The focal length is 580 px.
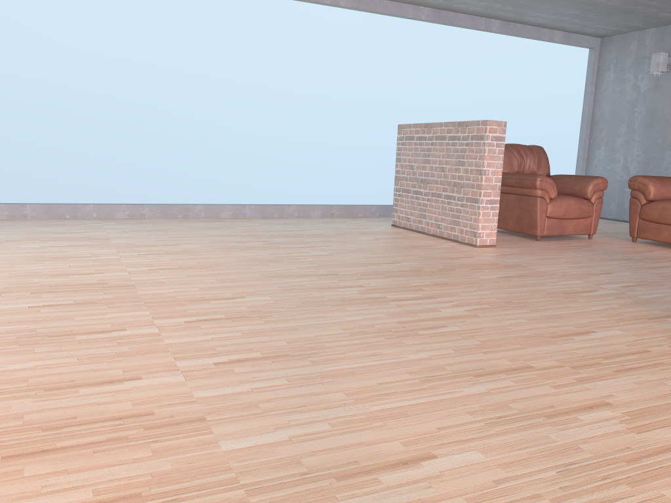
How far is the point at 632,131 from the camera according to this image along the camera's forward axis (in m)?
7.64

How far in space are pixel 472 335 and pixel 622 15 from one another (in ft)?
19.7

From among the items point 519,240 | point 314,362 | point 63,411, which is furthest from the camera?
point 519,240

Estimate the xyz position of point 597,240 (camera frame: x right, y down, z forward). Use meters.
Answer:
(2.60, -0.11, 5.78)

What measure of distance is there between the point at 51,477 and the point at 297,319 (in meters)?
1.37

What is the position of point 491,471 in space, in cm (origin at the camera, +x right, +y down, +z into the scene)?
(37, 52, 138)

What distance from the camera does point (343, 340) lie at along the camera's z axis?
2307 millimetres

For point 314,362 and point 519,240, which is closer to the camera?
point 314,362

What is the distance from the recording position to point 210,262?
12.3 feet

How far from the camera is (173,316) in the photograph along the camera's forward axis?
99.3 inches

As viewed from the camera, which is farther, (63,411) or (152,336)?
(152,336)

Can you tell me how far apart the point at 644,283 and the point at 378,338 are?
2276mm

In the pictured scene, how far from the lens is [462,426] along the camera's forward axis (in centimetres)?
161

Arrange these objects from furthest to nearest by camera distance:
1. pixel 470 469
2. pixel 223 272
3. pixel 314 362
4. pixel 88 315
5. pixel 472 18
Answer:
pixel 472 18
pixel 223 272
pixel 88 315
pixel 314 362
pixel 470 469

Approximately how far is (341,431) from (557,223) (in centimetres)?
459

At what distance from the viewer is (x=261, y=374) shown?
191 cm

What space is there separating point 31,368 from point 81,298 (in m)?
0.91

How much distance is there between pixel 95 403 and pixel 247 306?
114cm

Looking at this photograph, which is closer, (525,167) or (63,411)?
(63,411)

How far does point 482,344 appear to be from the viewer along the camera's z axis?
234 cm

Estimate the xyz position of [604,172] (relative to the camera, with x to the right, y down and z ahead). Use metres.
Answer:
(3.73, -1.09, 8.05)

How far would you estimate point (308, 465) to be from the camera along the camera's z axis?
1.37m

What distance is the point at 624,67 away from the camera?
25.3ft
